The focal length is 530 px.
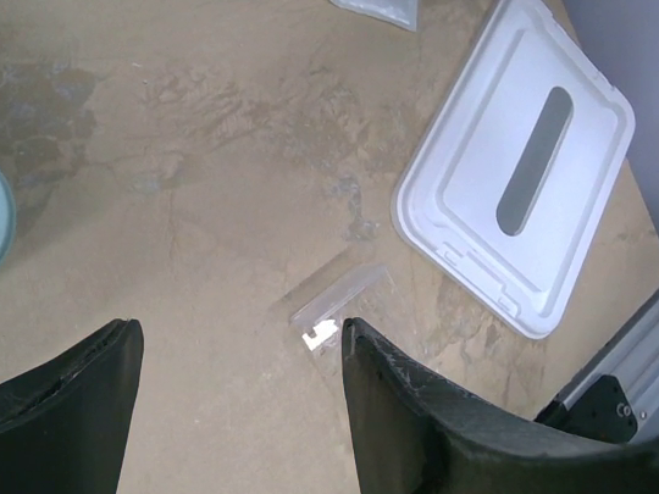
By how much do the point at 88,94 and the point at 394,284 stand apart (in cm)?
27.6

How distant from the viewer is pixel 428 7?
48.4 cm

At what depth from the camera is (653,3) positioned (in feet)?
1.778

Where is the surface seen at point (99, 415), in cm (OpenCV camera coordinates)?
(-4.8, 3.5, 10.4)

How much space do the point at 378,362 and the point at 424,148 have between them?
0.375m

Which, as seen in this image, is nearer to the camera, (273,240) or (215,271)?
(215,271)

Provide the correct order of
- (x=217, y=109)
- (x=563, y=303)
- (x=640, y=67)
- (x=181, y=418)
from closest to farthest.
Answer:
(x=181, y=418), (x=217, y=109), (x=563, y=303), (x=640, y=67)

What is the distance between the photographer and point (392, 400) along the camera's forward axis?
0.310 feet

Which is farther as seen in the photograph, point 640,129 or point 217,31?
point 640,129

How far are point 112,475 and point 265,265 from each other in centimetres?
27.6

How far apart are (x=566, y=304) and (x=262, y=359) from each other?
0.333 m

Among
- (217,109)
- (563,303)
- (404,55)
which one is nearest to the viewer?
(217,109)

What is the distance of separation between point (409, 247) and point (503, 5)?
26.0 cm

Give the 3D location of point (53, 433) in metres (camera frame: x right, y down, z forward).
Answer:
(-0.045, 0.030, 0.080)

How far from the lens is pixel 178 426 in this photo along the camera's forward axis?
349mm

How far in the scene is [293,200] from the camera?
40.3 cm

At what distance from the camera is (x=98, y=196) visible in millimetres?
329

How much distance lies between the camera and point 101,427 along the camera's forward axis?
0.344ft

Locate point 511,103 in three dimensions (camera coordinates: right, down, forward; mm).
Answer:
(168, -134, 508)

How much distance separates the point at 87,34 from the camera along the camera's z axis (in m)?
0.330

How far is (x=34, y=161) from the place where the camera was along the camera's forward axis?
0.310 meters

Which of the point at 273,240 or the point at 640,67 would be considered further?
the point at 640,67
